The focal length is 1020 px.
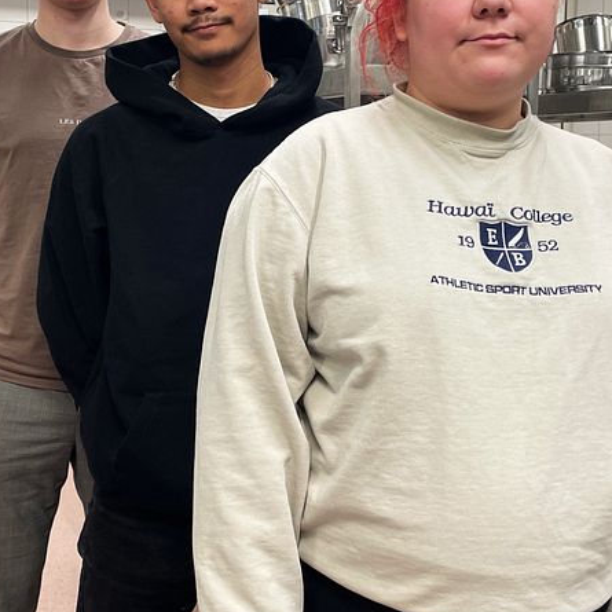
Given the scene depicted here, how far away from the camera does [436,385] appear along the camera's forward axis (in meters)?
1.03

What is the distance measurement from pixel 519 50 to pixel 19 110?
1.06 m

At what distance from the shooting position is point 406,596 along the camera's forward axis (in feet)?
3.43

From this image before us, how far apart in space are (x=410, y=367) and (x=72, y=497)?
10.7 ft

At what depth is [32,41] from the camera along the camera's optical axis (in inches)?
74.9

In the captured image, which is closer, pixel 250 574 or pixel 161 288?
pixel 250 574

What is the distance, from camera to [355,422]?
1067mm

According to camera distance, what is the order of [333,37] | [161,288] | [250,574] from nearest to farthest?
[250,574] < [161,288] < [333,37]

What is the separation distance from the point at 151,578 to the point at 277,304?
56cm

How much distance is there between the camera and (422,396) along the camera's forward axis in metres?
1.03

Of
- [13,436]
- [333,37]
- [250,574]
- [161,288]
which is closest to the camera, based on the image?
[250,574]

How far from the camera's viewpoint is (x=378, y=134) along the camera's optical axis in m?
1.14

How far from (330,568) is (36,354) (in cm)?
91

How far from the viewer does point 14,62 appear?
1.89 m

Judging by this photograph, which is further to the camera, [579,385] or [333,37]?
[333,37]

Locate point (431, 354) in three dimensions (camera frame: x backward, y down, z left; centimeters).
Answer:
(-103, 5, -13)

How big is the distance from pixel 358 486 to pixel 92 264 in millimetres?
607

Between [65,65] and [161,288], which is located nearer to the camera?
[161,288]

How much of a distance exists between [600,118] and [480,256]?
2383 millimetres

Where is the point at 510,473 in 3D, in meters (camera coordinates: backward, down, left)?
(-1.03, 0.17, -0.21)

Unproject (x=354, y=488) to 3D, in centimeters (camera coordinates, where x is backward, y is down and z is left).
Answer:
(-106, 19, -5)

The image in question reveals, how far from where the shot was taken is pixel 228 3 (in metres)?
1.41

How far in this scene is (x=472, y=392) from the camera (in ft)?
3.40
